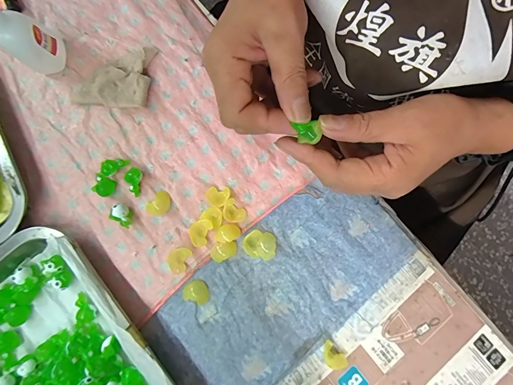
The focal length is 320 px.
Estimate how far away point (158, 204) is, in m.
0.294
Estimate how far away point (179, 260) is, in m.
0.282
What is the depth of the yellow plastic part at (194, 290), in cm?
28.4
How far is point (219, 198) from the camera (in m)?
0.292
